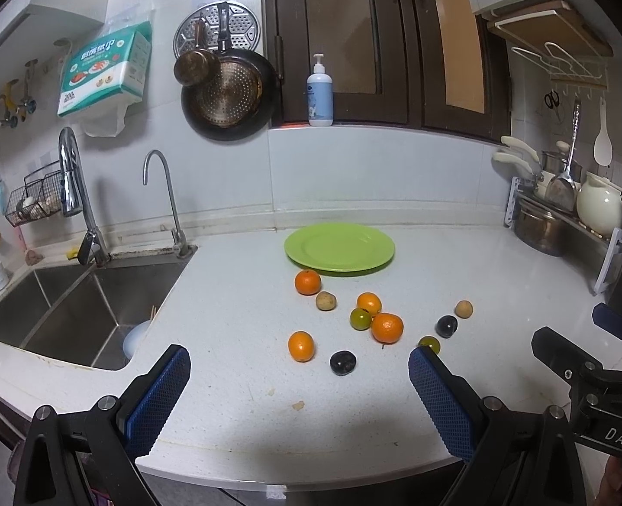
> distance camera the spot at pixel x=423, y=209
0.660 m from the camera.
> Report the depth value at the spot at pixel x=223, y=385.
0.255 m or so.
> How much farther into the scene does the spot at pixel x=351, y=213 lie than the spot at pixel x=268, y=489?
Around 0.495 m, I think.
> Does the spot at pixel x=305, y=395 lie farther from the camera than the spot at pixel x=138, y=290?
No.
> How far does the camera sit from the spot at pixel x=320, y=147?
It's 0.592 m away.
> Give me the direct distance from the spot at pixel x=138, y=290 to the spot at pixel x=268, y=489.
They're about 0.593 m apart.
